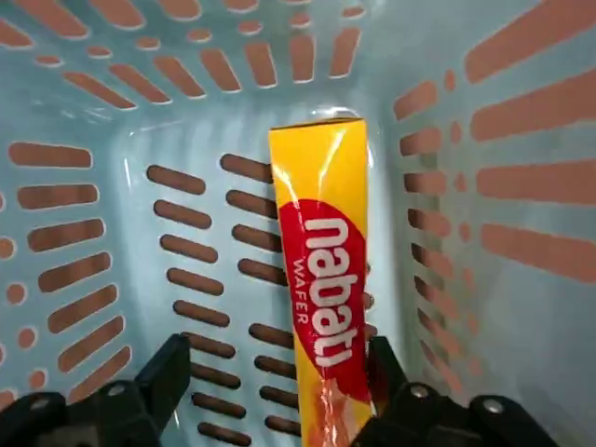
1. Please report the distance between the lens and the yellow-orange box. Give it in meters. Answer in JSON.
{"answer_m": 0.144}
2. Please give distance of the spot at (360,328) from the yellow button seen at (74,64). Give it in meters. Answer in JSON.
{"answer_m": null}
